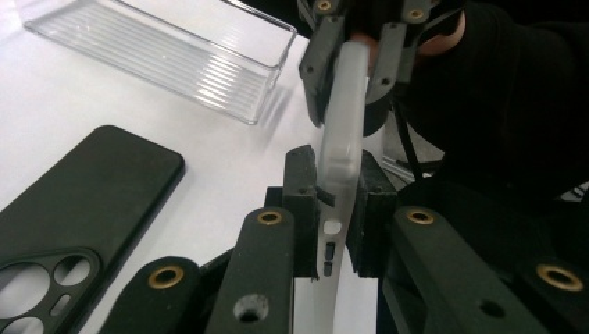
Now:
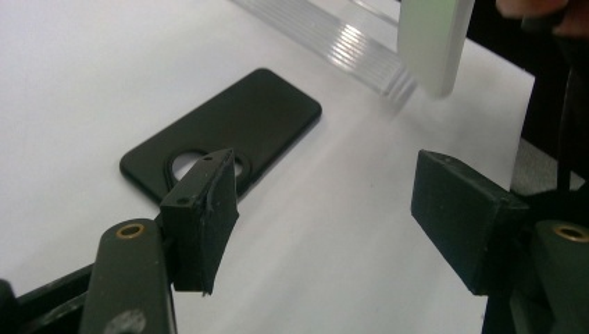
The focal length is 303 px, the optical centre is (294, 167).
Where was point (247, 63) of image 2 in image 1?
[85, 122]
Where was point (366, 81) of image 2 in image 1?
[232, 113]
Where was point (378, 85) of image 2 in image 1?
[245, 115]
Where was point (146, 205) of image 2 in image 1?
out of view
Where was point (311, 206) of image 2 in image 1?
hidden
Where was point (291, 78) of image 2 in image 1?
[144, 129]
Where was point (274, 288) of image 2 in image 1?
out of view
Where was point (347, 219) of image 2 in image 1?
hidden
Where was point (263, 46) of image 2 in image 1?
[104, 95]
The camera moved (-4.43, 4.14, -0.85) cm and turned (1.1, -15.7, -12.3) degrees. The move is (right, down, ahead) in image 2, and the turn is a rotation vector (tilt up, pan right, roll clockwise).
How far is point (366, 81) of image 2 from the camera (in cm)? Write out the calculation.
Match in image 1: (232, 113)
Lens distortion: small
Corrected for the turn = (232, 113) rotated by (-1.1, 15.7, 12.3) degrees = (327, 117)
Disparity in x = 327 - 366 = -39 px
Pixels from centre = 327 - 294 = 33 px
Depth = (focal length * move right - pixels from centre * move ahead) / disparity = (303 * (-4.43) - 33 * (-0.85)) / (-39) = (-1342.29 - (-28.05)) / (-39) = -1314.24 / (-39) = 33.7 cm
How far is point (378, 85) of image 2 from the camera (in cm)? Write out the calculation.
Match in image 1: (245, 115)
Lens distortion: small
Corrected for the turn = (245, 115) rotated by (-1.1, 15.7, 12.3) degrees = (340, 121)
Disparity in x = 340 - 378 = -38 px
Pixels from centre = 340 - 294 = 46 px
Depth = (focal length * move right - pixels from centre * move ahead) / disparity = (303 * (-4.43) - 46 * (-0.85)) / (-38) = (-1342.29 - (-39.1)) / (-38) = -1303.19 / (-38) = 34.3 cm
